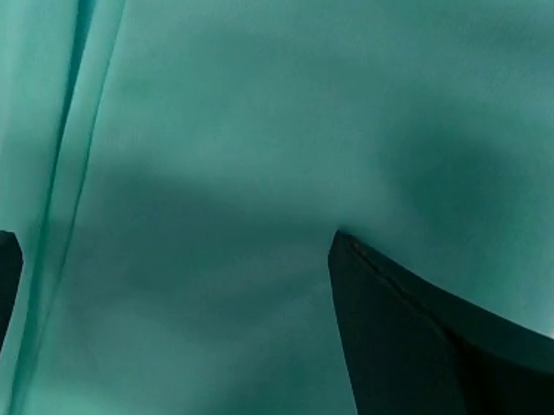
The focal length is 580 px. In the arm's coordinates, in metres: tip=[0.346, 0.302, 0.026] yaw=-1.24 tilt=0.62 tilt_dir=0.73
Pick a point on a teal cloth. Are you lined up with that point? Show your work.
Teal cloth: pixel (170, 50)
Where the gripper would land if lowered straight down: (186, 233)
Offset right in the picture ≈ -0.003 m
Offset up in the picture ≈ 0.050 m
Picture right, in the arm's axes = (cos(yaw), sin(yaw)) = (cos(-1.24), sin(-1.24)) = (0.325, -0.946)
Picture up, in the arm's axes = (-sin(yaw), cos(yaw)) = (0.946, 0.325)
Move = offset right * picture right + offset up * picture up = -0.003 * (0.325, -0.946) + 0.050 * (0.946, 0.325) = (0.046, 0.019) m
Goal = tip + move = (0.346, 0.302) + (0.046, 0.019) = (0.392, 0.321) m
Distance to move = sqrt(0.046^2 + 0.019^2) = 0.050 m
Lined up (within 0.02 m)? 0.050 >= 0.02, so no
